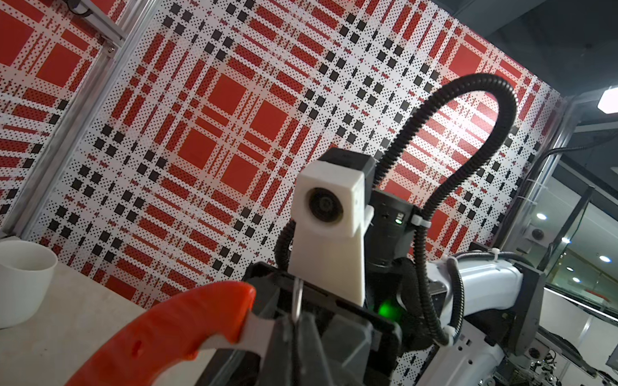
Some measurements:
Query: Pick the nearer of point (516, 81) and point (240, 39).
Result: point (240, 39)
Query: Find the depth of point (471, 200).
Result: 76.1 cm
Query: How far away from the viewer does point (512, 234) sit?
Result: 75.4 cm
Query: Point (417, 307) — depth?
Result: 25.7 cm
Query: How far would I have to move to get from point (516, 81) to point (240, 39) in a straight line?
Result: 71.1 cm
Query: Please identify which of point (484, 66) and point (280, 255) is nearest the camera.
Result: point (280, 255)
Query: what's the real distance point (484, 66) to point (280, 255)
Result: 79.2 cm
